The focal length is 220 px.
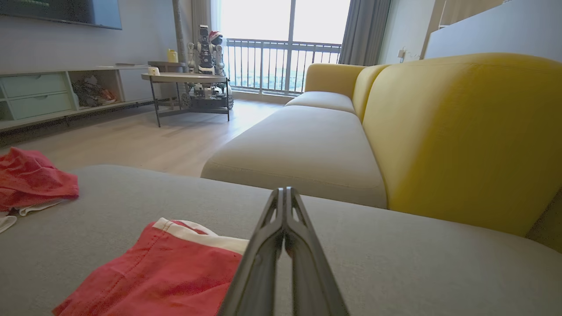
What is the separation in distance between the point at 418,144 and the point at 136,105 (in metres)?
3.200

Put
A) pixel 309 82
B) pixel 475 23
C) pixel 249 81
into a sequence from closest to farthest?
pixel 475 23
pixel 309 82
pixel 249 81

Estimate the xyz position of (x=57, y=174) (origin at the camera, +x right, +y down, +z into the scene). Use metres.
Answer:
(-0.406, 0.028, 0.381)

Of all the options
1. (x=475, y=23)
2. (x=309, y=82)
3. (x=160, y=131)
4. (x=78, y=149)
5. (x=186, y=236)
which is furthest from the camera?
(x=309, y=82)

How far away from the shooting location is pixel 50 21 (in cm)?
175.0

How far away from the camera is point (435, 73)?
537mm

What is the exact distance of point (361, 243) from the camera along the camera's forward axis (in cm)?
32.6

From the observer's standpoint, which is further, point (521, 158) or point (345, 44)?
point (345, 44)

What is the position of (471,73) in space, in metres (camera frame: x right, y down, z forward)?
(0.379, -0.171, 0.424)

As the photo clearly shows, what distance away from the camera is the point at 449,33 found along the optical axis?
3.712 ft

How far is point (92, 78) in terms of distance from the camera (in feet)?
7.218

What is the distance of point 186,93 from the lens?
2842 mm

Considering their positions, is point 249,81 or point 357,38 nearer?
point 357,38

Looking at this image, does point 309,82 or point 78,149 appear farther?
point 309,82

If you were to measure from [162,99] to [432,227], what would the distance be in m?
3.138

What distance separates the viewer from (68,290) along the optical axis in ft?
0.736

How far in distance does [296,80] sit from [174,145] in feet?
8.744

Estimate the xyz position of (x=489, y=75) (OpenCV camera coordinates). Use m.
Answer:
(0.398, -0.159, 0.405)

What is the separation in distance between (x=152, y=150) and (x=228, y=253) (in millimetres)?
1639

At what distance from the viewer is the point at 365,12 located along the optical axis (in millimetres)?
3008

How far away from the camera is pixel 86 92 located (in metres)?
2.102

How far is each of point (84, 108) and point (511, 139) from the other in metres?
2.783

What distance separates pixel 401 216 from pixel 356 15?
3.498 meters
